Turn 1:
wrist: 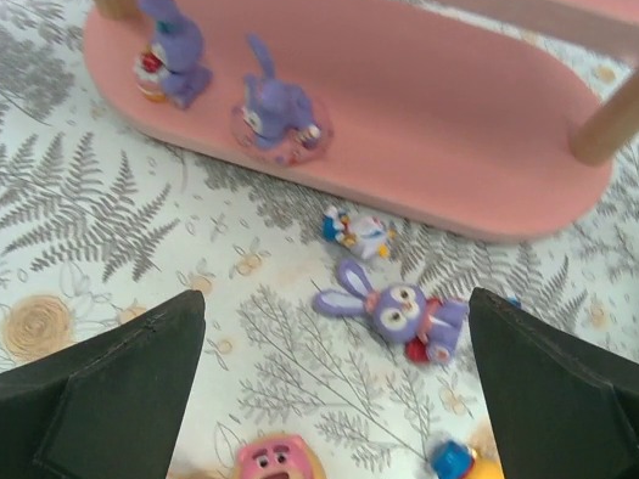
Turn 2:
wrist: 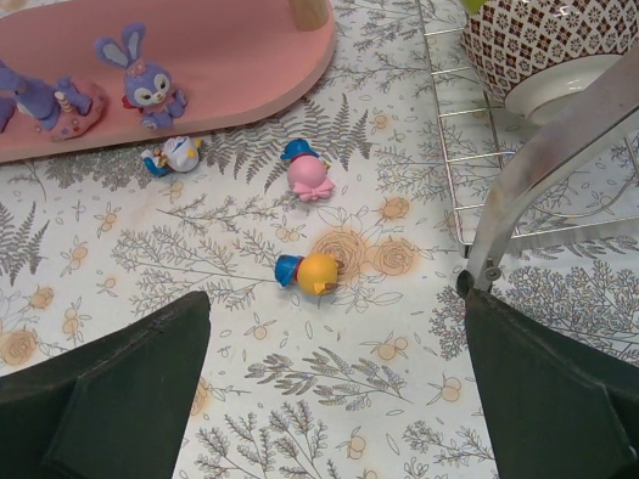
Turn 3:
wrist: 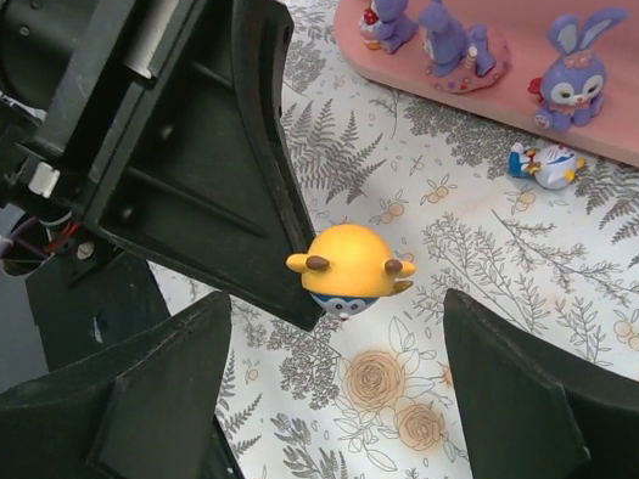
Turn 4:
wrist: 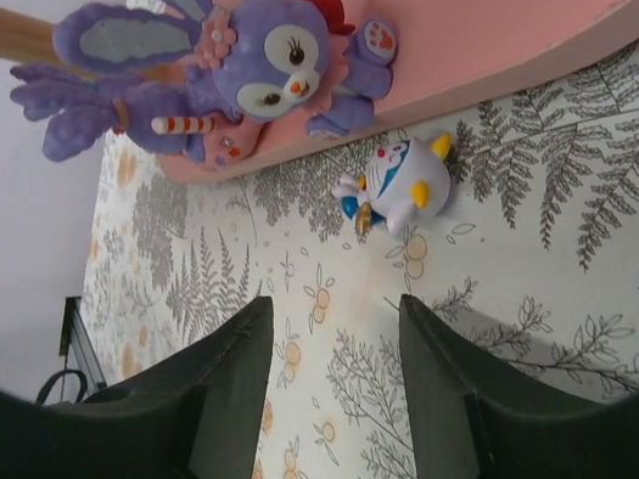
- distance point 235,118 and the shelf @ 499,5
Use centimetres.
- About 11.7 cm.
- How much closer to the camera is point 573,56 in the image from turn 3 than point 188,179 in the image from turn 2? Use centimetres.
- 14.2 cm.
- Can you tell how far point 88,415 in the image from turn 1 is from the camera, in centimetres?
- About 8.3 cm.
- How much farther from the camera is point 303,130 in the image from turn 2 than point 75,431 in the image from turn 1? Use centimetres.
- 32.3 cm.
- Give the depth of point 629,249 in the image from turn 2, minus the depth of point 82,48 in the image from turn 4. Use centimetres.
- 19.6 cm.
